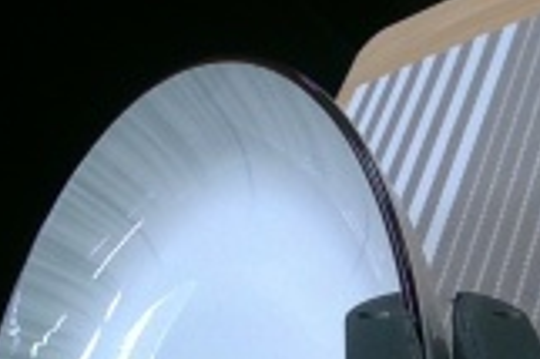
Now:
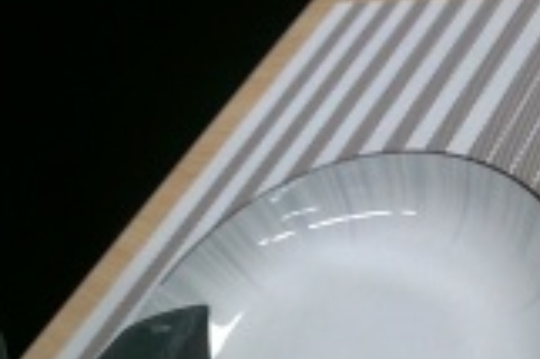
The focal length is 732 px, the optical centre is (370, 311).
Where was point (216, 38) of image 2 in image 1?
hidden
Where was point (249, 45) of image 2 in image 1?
hidden
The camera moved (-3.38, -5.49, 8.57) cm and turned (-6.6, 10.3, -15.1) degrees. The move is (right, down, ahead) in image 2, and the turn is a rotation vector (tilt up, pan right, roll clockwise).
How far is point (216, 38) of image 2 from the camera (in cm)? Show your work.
In image 1: hidden, so can't triangulate
Depth: about 114.7 cm
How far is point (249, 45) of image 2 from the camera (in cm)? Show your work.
In image 1: hidden, so can't triangulate
Depth: about 119.7 cm
